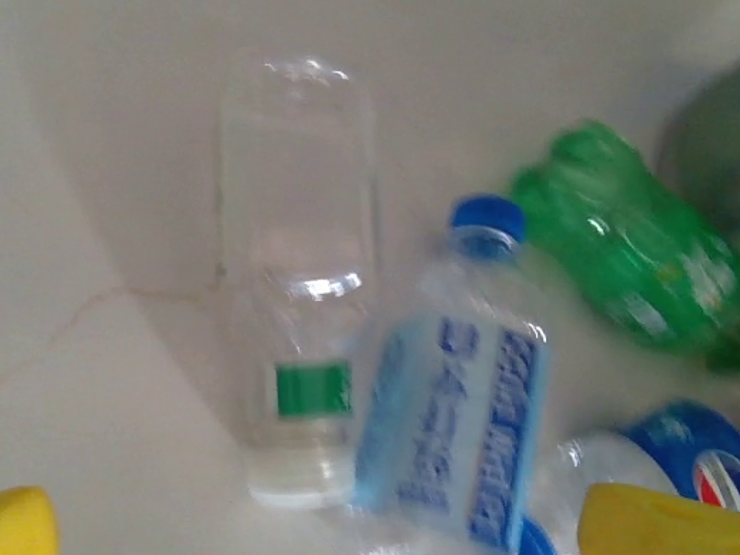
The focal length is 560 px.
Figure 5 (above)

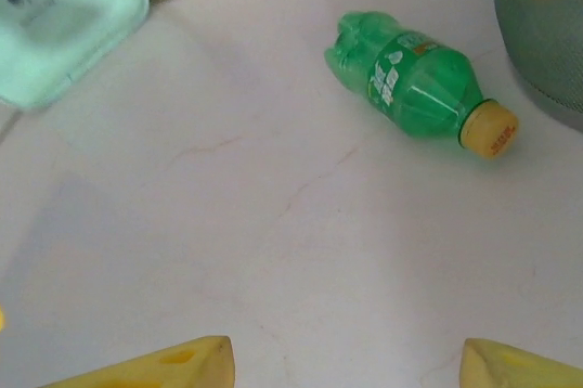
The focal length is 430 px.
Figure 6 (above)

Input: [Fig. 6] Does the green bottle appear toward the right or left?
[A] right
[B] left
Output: [A] right
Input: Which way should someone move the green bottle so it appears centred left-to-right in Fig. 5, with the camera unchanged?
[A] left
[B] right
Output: [A] left
